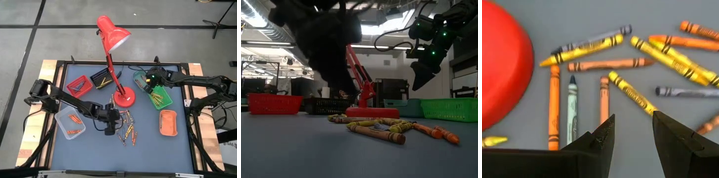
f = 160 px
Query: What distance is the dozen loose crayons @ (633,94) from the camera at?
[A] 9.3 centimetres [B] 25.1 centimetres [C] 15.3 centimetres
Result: [C] 15.3 centimetres
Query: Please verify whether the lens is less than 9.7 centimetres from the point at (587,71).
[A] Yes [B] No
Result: [B] No
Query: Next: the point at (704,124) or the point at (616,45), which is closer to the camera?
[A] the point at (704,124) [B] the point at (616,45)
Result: [A] the point at (704,124)
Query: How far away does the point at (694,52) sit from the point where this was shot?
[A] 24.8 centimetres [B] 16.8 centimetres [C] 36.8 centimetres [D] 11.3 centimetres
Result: [B] 16.8 centimetres
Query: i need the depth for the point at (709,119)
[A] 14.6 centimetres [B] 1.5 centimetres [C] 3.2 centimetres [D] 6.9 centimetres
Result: [A] 14.6 centimetres
